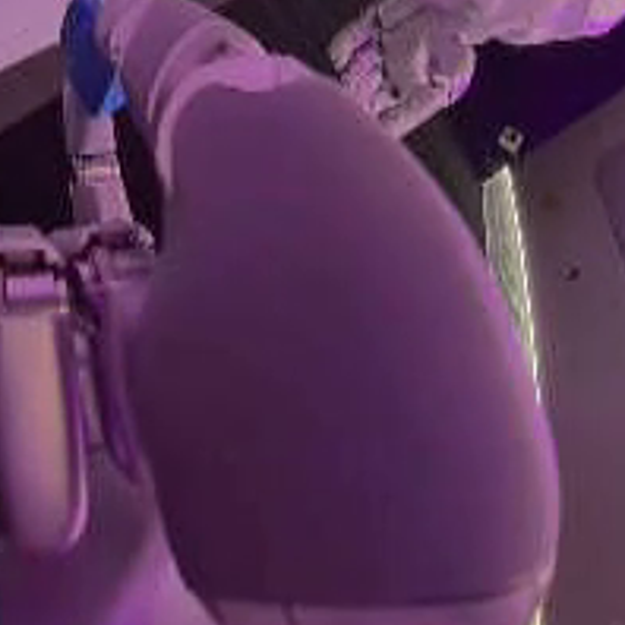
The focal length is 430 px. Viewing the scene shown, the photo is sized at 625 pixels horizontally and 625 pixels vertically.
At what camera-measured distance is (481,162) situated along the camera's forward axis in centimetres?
313.6

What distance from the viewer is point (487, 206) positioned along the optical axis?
2914 mm

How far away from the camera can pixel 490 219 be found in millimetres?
2821

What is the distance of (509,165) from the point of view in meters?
3.123
